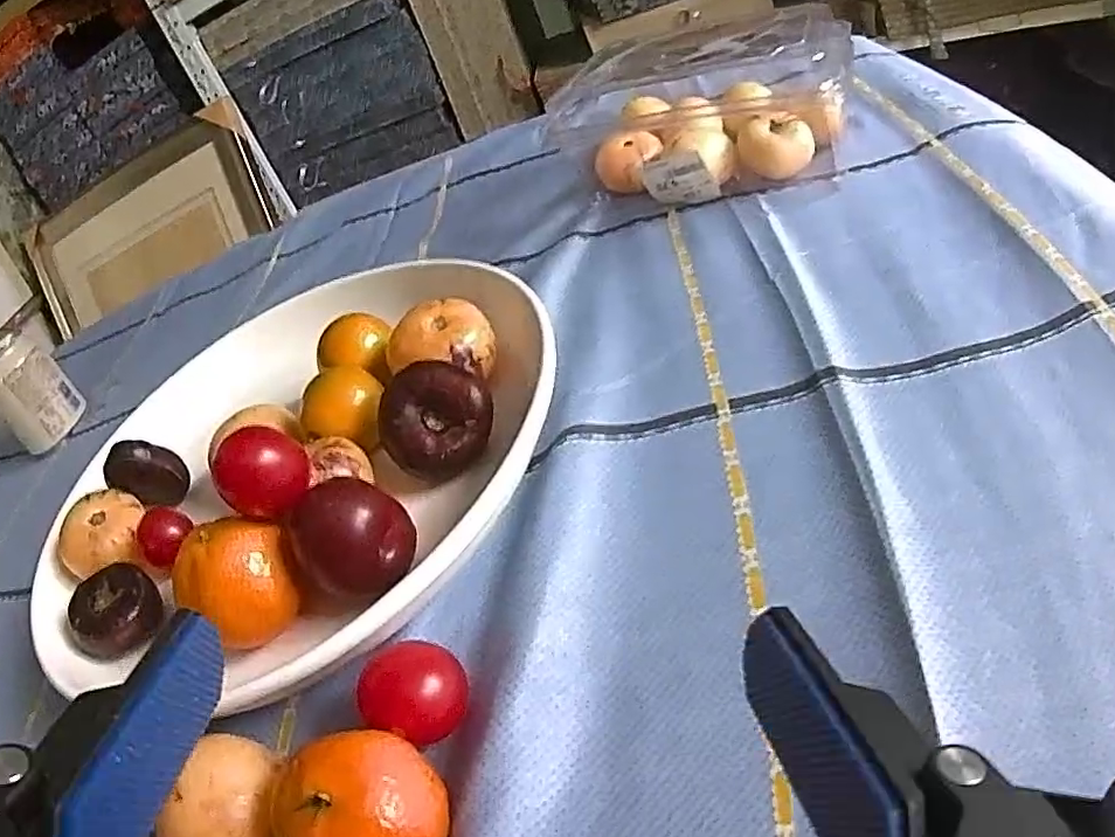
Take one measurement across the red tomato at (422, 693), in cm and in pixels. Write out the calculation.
Physical span ~ 3.0 cm
Edge pixels: (363, 670), (466, 711)
Span in pixels = sqrt((466 - 363)**2 + (711 - 670)**2) = 111 px
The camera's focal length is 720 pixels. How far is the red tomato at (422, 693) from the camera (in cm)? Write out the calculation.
Distance = focal length * physical span / span in pixels = 720 * 3.0 / 111 = 19.5 cm
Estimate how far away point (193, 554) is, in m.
0.221
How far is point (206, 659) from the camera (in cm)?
10.7
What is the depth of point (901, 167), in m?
0.311
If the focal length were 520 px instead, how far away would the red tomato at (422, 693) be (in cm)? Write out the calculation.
Distance = focal length * physical span / span in pixels = 520 * 3.0 / 111 = 14.1 cm
